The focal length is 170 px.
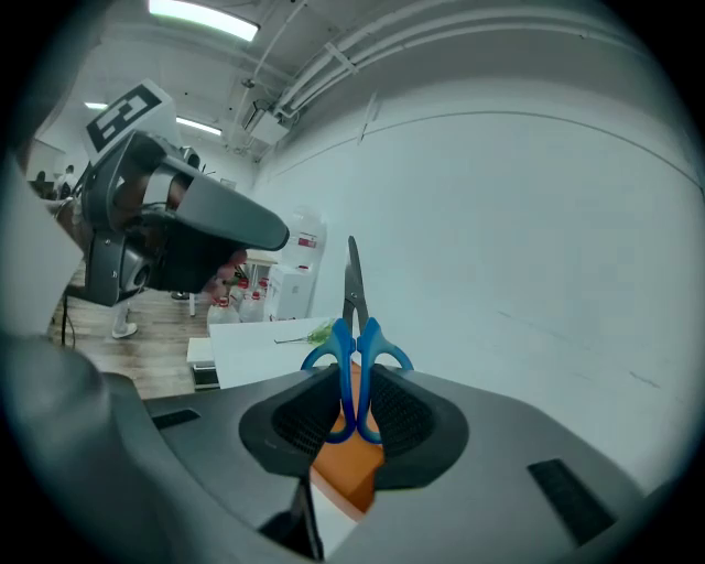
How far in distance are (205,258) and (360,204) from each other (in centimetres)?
113.9

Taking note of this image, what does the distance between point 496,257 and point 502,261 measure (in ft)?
0.109

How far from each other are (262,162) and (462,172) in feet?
15.239

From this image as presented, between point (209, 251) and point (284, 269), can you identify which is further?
point (284, 269)

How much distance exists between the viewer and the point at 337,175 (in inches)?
51.56

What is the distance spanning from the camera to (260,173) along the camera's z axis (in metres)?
3.272

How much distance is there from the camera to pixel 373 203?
103.0 centimetres

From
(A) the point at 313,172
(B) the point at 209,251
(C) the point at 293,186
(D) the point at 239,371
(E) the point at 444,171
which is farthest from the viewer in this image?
(C) the point at 293,186

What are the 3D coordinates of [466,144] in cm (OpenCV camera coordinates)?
(59.8, -74.2, 64.3)

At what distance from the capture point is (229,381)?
0.291 meters

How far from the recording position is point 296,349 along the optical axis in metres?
0.496

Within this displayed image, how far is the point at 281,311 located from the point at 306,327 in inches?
27.23

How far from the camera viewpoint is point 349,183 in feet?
3.934

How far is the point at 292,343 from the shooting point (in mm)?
523

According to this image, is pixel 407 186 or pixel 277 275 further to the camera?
pixel 277 275

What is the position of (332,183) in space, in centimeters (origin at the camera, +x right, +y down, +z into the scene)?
(-20.8, -88.7, 135.5)

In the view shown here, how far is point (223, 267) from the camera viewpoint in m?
0.119
